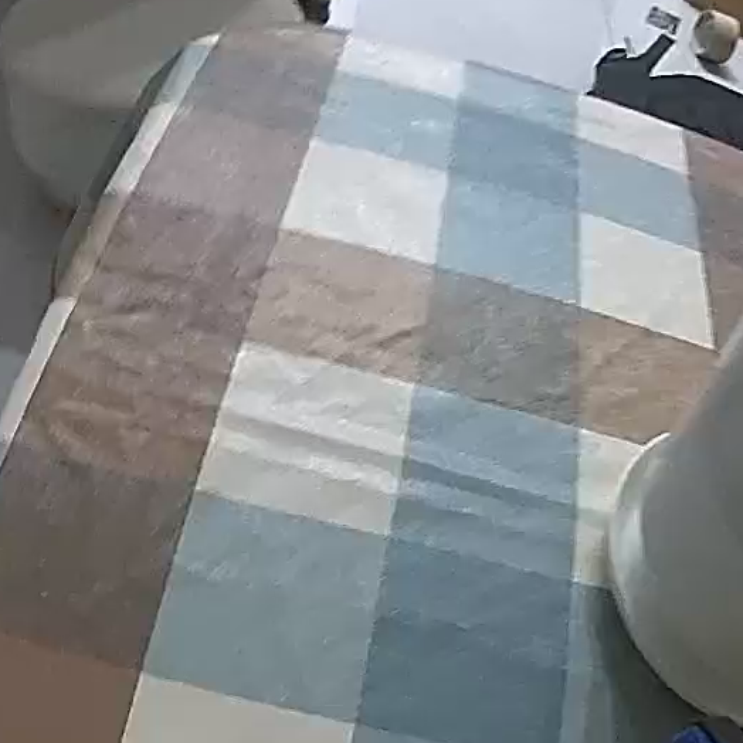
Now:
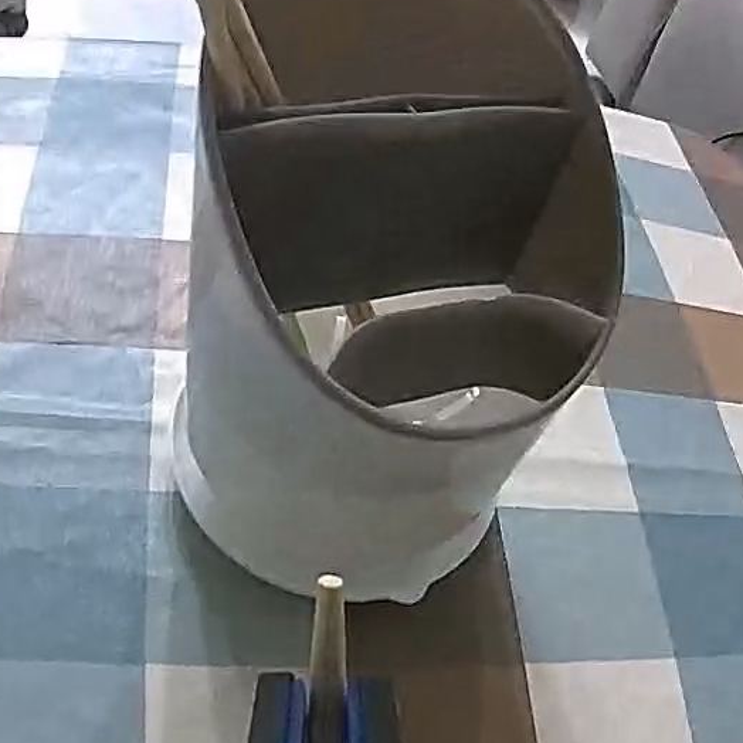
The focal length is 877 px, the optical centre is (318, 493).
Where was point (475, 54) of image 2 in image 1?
out of view
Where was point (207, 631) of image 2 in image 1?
[618, 738]
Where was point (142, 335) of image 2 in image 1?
[565, 409]
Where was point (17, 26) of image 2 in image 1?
[319, 17]
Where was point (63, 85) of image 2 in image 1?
[466, 112]
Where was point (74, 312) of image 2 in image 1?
[499, 369]
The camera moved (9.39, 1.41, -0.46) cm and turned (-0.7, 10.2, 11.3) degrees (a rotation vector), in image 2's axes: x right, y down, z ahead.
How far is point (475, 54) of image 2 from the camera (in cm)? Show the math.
Same point in image 1: out of view, so can't triangulate
Depth ≈ 21.0 cm
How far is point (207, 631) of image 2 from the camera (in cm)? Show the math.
Same point in image 1: (618, 738)
Lens distortion: too large to triangulate
Depth ≈ 27.3 cm
